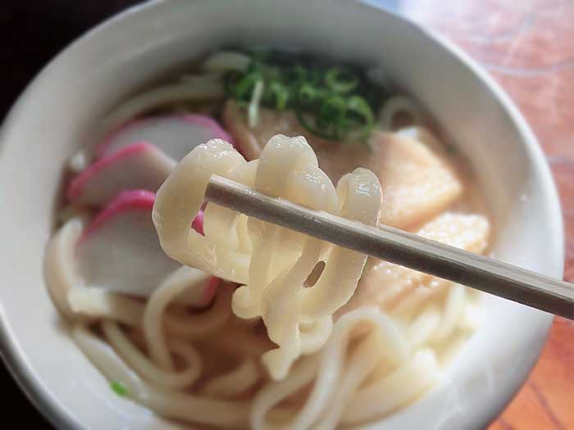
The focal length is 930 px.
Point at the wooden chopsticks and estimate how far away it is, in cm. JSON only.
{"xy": [402, 247], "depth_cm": 20.7}
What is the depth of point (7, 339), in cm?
24.6
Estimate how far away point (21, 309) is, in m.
0.26
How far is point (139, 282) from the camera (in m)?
0.28
